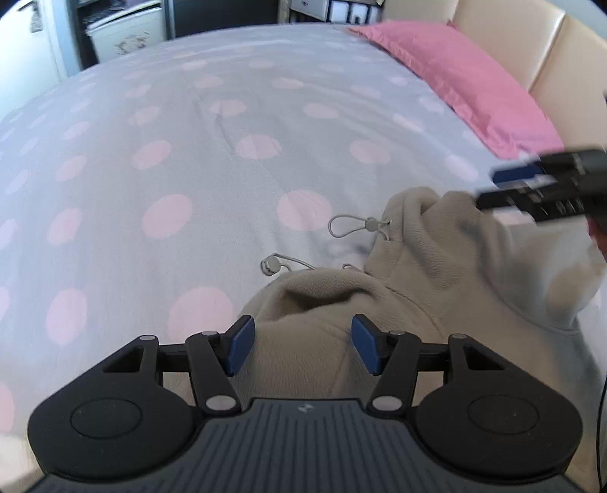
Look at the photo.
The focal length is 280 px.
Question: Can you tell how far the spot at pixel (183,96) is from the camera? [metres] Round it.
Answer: The depth is 0.51 metres.

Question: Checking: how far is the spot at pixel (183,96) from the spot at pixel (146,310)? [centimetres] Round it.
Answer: Roughly 48 centimetres in a straight line.

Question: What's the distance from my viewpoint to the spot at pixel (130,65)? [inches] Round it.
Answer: The camera is 26 inches from the spot at pixel (130,65).

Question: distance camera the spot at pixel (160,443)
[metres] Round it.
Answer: Its depth is about 0.05 metres.

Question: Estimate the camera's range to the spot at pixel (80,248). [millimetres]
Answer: Roughly 293 millimetres.

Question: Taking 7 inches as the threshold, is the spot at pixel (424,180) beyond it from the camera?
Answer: yes

